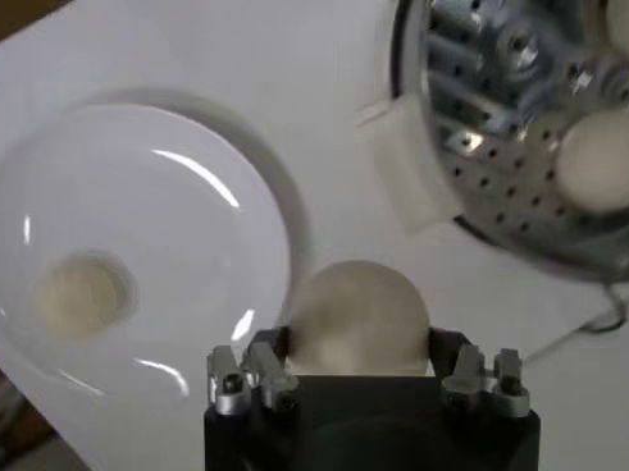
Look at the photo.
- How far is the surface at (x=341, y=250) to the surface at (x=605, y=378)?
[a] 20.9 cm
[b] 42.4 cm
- b
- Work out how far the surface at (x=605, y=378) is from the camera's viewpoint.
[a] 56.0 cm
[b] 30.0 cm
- a
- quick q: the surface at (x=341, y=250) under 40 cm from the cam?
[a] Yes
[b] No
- b
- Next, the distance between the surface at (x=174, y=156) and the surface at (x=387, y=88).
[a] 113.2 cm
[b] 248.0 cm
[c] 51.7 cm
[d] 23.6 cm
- d
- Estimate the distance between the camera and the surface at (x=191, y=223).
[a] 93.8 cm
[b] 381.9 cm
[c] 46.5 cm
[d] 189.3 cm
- c
